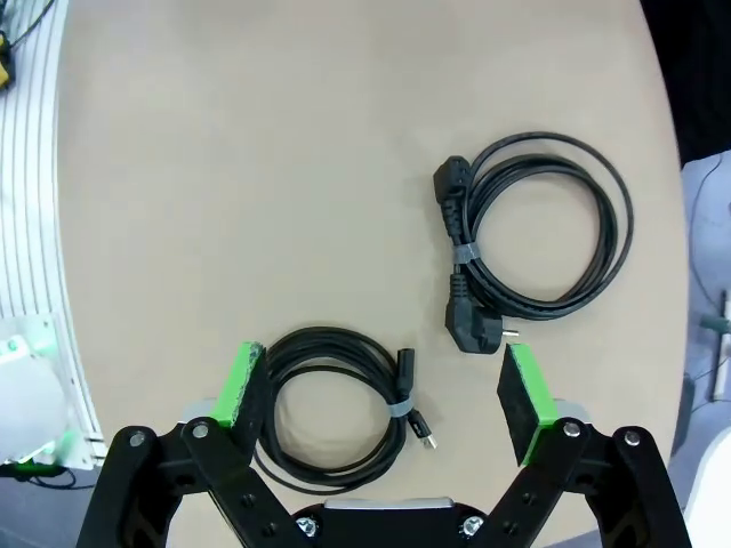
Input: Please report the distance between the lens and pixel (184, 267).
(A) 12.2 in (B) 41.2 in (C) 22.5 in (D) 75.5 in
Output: (A)
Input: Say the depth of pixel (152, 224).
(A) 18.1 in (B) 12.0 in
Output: (B)
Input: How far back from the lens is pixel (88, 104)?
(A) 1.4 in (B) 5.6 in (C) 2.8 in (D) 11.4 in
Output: (D)
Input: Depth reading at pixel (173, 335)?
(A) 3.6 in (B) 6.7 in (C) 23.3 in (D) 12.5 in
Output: (D)
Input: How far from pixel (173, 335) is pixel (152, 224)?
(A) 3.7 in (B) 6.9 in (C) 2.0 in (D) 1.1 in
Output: (A)
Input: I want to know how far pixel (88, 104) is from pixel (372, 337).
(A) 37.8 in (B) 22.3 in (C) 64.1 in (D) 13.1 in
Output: (D)
